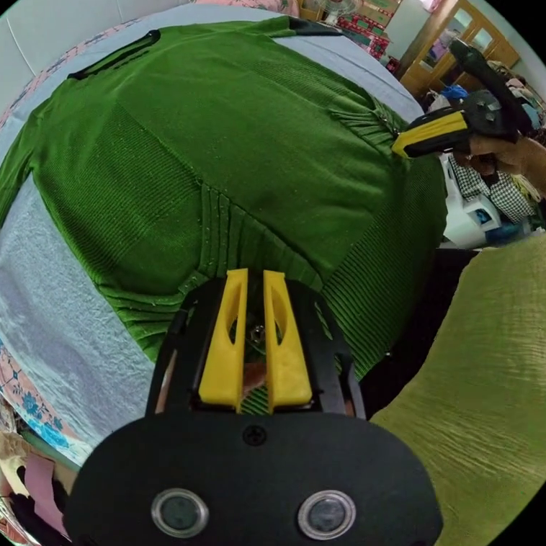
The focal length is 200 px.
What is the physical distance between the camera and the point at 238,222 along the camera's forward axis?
165 mm

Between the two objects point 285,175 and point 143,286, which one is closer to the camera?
point 143,286

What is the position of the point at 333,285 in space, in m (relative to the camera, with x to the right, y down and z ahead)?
(0.053, 0.011, 0.175)

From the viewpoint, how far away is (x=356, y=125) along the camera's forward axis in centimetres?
21.9

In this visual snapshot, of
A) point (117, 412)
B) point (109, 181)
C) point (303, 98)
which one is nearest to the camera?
point (117, 412)

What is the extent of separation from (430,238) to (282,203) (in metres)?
0.20

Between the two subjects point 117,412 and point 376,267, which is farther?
point 376,267

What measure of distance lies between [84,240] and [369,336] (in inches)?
11.12

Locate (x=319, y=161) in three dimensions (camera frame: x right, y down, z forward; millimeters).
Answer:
(51, -116, 194)

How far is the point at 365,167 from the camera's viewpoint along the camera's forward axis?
208mm

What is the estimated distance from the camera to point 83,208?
139mm

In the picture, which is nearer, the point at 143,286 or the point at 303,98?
the point at 143,286

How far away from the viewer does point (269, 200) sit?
0.573 ft

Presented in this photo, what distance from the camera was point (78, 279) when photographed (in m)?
0.13

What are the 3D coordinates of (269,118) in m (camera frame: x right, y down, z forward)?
(0.000, -0.176, 0.194)

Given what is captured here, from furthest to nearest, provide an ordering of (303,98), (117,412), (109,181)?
(303,98) → (109,181) → (117,412)

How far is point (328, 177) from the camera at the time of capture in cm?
19.2

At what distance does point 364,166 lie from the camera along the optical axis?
208 millimetres

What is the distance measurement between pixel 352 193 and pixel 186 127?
0.19 metres

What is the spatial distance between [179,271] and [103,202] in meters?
0.11

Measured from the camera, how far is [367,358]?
0.567 feet

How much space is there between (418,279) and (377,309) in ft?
0.25

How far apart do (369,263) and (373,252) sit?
0.01 m
